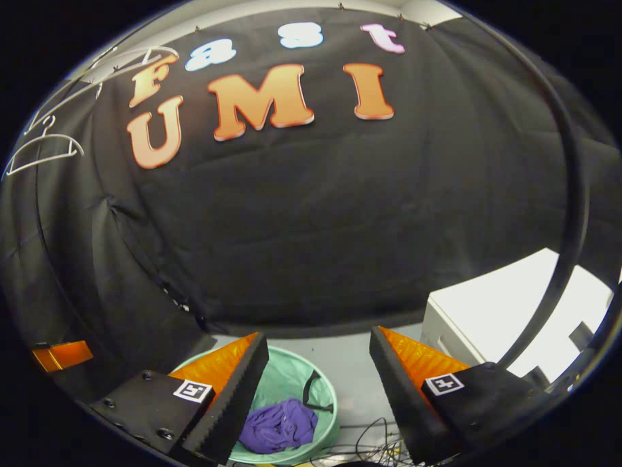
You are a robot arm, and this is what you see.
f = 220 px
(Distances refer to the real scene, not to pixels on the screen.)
Going straight from the spot at <440, 328> to the spot at <404, 103> covers 82.2 centimeters.
From where the picture was taken, the spot at <137, 319> is about 70.5 centimeters away.
From the spot at <419, 260> to the spot at <129, 252> it is 136.6 centimeters.
From the lens, the spot at <333, 151> is about 70.1 centimeters away.
The spot at <487, 200> is farther from the camera than the spot at <404, 103> by 13.6 centimeters.
